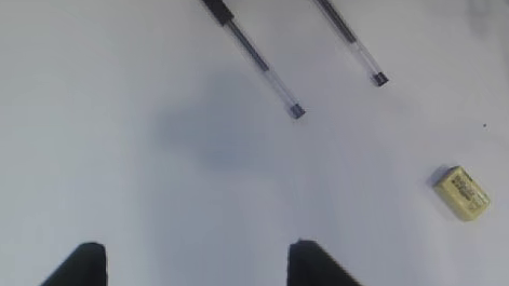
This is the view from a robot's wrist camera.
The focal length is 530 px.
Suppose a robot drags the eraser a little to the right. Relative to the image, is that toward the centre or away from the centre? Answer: away from the centre
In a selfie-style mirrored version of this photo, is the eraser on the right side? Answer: no
